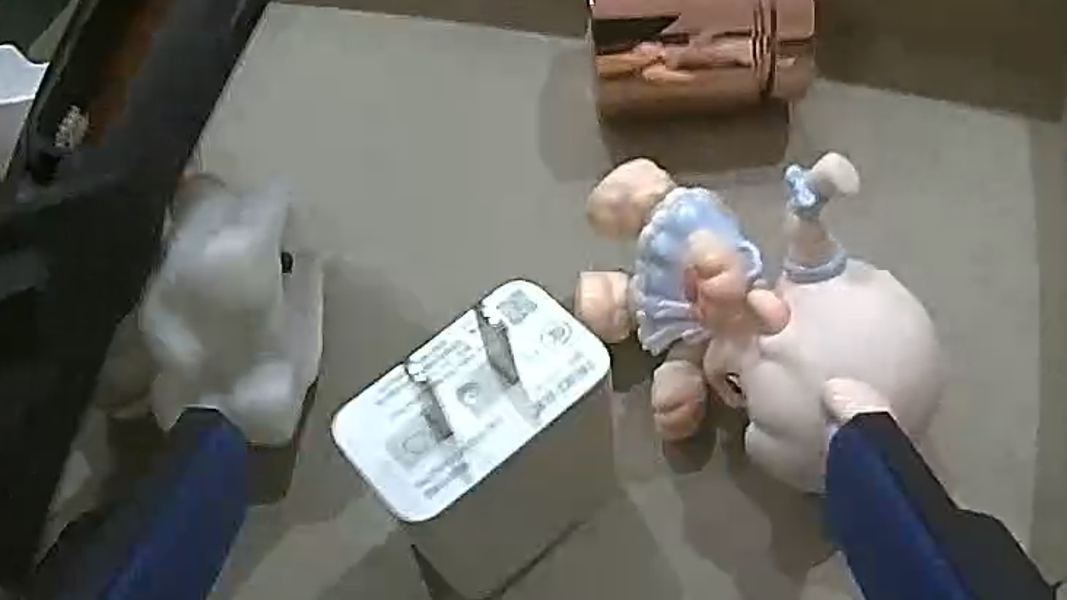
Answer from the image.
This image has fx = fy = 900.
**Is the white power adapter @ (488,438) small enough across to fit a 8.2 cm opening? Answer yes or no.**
yes

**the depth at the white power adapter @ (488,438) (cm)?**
12.4

